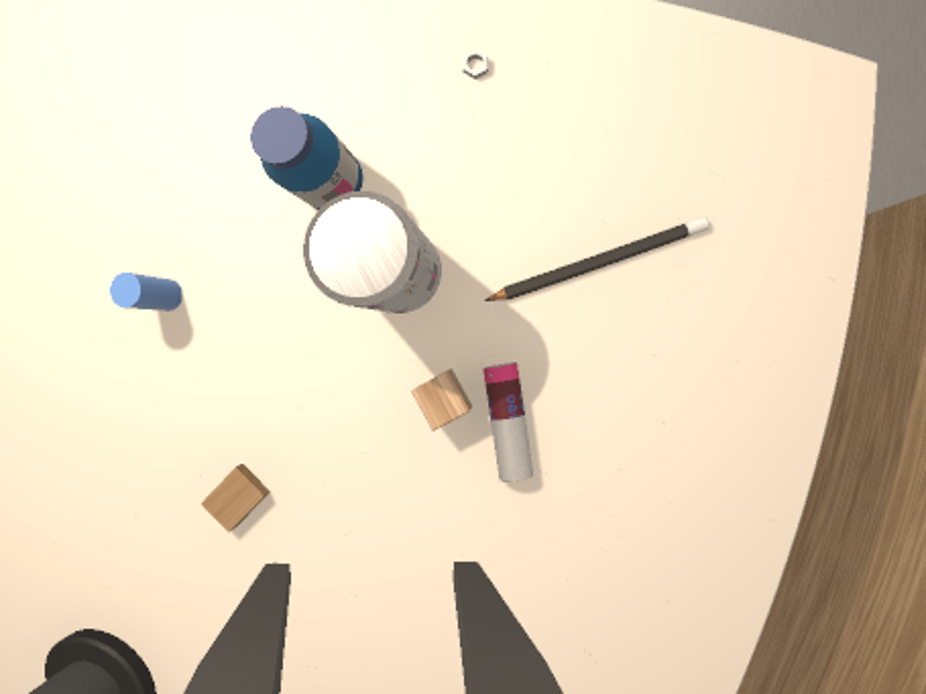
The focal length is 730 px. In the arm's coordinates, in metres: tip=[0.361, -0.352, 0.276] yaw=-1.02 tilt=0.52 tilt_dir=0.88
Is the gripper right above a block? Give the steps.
Block: at (442, 399)
Spot straight below the gripper: (458, 417)
Gap right in the image ≈ -0.008 m
Gap up in the image ≈ 0.014 m
Image right, in the arm's axes = (cos(yaw), sin(yaw)) = (cos(-1.02), sin(-1.02)) = (0.523, -0.852)
Image up, in the arm's axes = (-sin(yaw), cos(yaw)) = (0.852, 0.523)
Move = gap right × image right + gap up × image up = -0.008 × (0.523, -0.852) + 0.014 × (0.852, 0.523) = (0.008, 0.014) m
Goal = tip + move = (0.361, -0.352) + (0.008, 0.014) = (0.369, -0.338) m
Length of the move = √(0.008² + 0.014²) = 0.016 m
Lined up (within 0.02 m)? 0.016 < 0.02, so yes
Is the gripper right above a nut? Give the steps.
Nut: at (475, 72)
Spot straight below the gripper: (458, 417)
Gap right in the image ≈ 0.016 m
Gap up in the image ≈ 0.217 m
Image right, in the arm's axes = (cos(yaw), sin(yaw)) = (cos(-1.02), sin(-1.02)) = (0.523, -0.852)
Image up, in the arm's axes = (-sin(yaw), cos(yaw)) = (0.852, 0.523)
Move = gap right × image right + gap up × image up = 0.016 × (0.523, -0.852) + 0.217 × (0.852, 0.523) = (0.193, 0.100) m
Goal = tip + move = (0.361, -0.352) + (0.193, 0.100) = (0.554, -0.252) m
Length of the move = √(0.193² + 0.100²) = 0.217 m
Lined up (within 0.02 m)? 0.217 ≥ 0.02, so no
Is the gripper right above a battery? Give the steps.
Battery: at (507, 422)
Spot straight below the gripper: (458, 417)
Gap right in the image ≈ 0.030 m
Gap up in the image ≈ -0.001 m
Image right, in the arm's axes = (cos(yaw), sin(yaw)) = (cos(-1.02), sin(-1.02)) = (0.523, -0.852)
Image up, in the arm's axes = (-sin(yaw), cos(yaw)) = (0.852, 0.523)
Move = gap right × image right + gap up × image up = 0.030 × (0.523, -0.852) + (-0.001) × (0.852, 0.523) = (0.015, -0.026) m
Goal = tip + move = (0.361, -0.352) + (0.015, -0.026) = (0.376, -0.378) m
Length of the move = √(0.015² + (-0.026)²) = 0.030 m
Lined up (within 0.02 m)? 0.030 ≥ 0.02, so no
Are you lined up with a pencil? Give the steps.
Pencil: at (601, 259)
Spot straight below the gripper: (458, 417)
Gap right in the image ≈ 0.089 m
Gap up in the image ≈ 0.094 m
Image right, in the arm's axes = (cos(yaw), sin(yaw)) = (cos(-1.02), sin(-1.02)) = (0.523, -0.852)
Image up, in the arm's axes = (-sin(yaw), cos(yaw)) = (0.852, 0.523)
Move = gap right × image right + gap up × image up = 0.089 × (0.523, -0.852) + 0.094 × (0.852, 0.523) = (0.127, -0.027) m
Goal = tip + move = (0.361, -0.352) + (0.127, -0.027) = (0.488, -0.379) m
Length of the move = √(0.127² + (-0.027)²) = 0.130 m
Lined up (within 0.02 m)? 0.130 ≥ 0.02, so no
